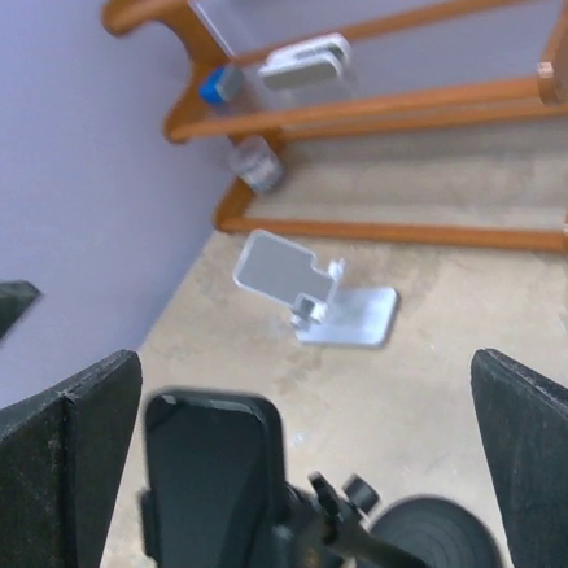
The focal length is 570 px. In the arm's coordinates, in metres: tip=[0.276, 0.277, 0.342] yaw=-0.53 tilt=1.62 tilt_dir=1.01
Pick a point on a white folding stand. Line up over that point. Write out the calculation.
White folding stand: at (340, 314)
Going straight down, the gripper lands: below the image
Error right in the image ≈ -0.145 m
Error up in the image ≈ 0.305 m
Image right, in the arm's axes = (cos(yaw), sin(yaw)) = (cos(-0.53), sin(-0.53)) = (0.863, -0.506)
Image up, in the arm's axes = (-sin(yaw), cos(yaw)) = (0.506, 0.863)
Move = error right × image right + error up × image up = -0.145 × (0.863, -0.506) + 0.305 × (0.506, 0.863) = (0.029, 0.337) m
New position = tip + move = (0.276, 0.277) + (0.029, 0.337) = (0.305, 0.614) m
Distance to move = √(0.029² + 0.337²) = 0.338 m
Already lined up (within 0.02 m)? 0.338 ≥ 0.02, so no
